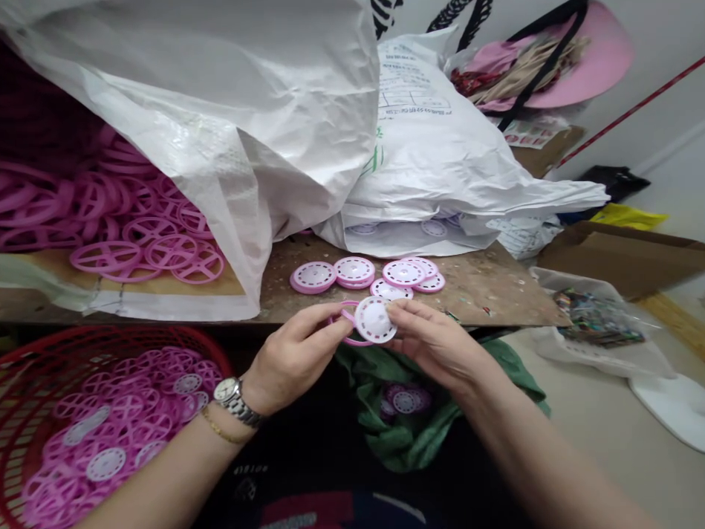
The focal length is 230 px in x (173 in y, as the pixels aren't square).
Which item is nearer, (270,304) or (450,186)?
(270,304)

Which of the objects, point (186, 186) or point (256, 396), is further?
point (256, 396)

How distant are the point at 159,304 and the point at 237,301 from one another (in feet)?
0.30

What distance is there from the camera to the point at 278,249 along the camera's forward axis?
409 mm

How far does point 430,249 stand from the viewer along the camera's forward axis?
0.44 metres

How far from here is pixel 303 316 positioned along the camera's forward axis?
208 mm

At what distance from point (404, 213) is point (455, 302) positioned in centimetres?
20.3

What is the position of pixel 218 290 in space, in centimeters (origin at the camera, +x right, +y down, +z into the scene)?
(-18.7, 4.8, 30.8)

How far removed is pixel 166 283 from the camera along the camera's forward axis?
282mm

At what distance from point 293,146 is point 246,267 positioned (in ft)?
0.55

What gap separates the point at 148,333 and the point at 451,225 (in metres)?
0.84

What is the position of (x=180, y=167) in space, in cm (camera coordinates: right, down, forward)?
(-10.1, -7.6, 12.8)

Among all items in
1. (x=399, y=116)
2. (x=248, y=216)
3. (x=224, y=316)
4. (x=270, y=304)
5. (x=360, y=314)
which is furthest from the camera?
(x=399, y=116)

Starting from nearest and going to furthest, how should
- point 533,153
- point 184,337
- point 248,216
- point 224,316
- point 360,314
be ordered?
1. point 248,216
2. point 360,314
3. point 224,316
4. point 184,337
5. point 533,153

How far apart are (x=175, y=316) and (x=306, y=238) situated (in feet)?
0.88

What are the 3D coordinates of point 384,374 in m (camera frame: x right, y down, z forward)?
(0.063, 0.302, 0.495)

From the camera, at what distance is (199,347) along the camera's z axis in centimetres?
61.4

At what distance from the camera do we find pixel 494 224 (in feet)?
3.51

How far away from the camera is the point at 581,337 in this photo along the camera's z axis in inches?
54.31

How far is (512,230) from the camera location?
109.9 cm

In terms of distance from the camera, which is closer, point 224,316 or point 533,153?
point 224,316

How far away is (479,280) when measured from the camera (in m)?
0.42

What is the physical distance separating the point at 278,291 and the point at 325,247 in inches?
5.81
